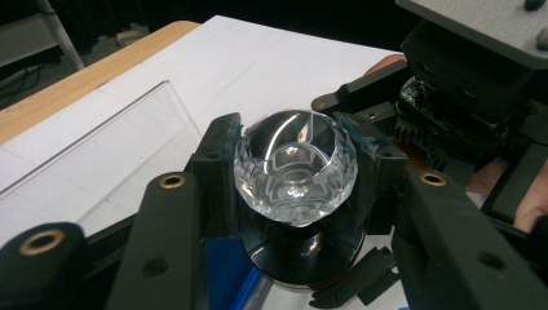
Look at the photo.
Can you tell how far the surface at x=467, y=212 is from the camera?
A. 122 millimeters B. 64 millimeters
B

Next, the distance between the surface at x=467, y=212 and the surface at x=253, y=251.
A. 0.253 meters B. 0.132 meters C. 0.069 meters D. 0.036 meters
C

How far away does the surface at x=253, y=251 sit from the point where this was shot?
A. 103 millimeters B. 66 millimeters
A

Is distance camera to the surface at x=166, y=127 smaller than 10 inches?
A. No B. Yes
B

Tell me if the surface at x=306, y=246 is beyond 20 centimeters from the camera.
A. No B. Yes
A

